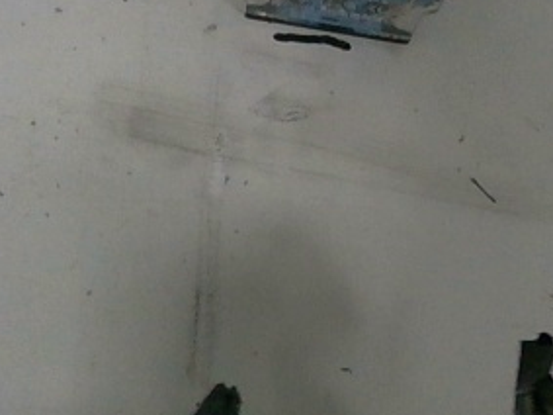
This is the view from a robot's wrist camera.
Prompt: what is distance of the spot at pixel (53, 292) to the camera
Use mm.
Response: ~130 millimeters

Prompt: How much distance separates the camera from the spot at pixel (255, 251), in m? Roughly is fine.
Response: ~0.13 meters

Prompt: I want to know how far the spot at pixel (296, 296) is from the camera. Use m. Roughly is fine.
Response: ~0.13 meters

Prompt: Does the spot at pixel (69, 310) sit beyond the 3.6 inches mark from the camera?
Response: yes

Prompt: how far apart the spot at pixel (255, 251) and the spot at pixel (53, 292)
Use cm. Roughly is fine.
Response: ~3 centimeters

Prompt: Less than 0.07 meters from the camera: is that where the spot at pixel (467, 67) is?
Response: no

